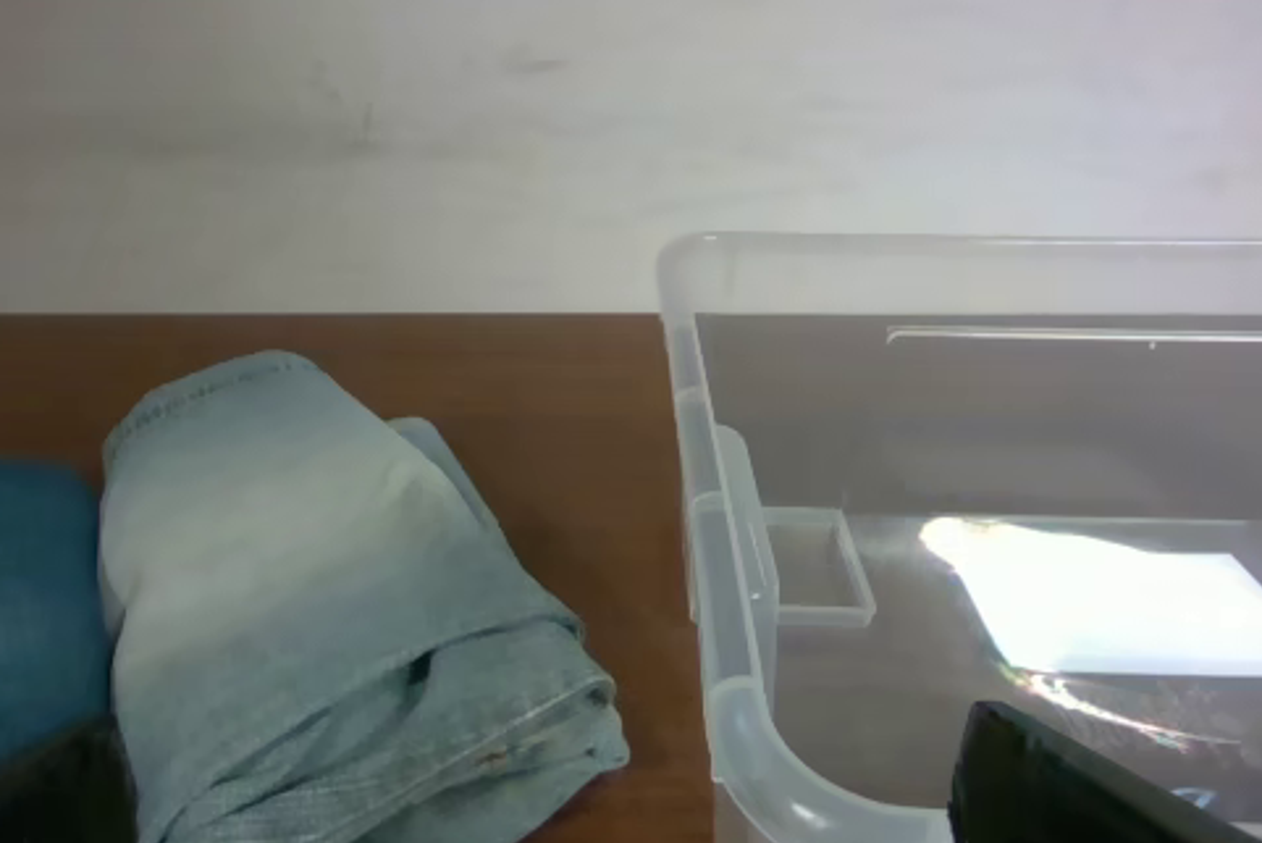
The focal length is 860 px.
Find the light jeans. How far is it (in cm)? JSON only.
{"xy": [366, 689], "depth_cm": 26.1}
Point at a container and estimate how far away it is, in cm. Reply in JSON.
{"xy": [1035, 437], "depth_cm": 37.9}
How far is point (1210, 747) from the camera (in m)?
0.291
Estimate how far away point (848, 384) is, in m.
0.371
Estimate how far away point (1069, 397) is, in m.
0.368
